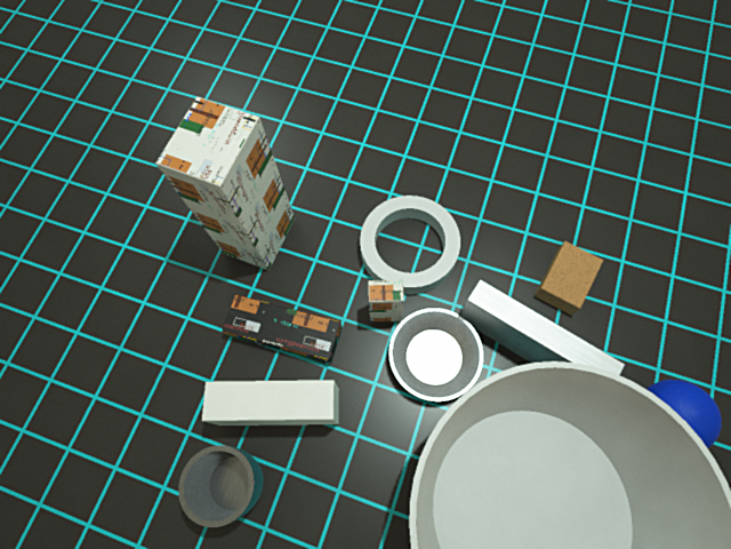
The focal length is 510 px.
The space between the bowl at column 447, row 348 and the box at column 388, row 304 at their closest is 0.2 inches.
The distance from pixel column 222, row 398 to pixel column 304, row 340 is 3.9 inches.
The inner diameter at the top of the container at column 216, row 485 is 2.2 inches.
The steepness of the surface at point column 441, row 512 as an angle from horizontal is 0 degrees.
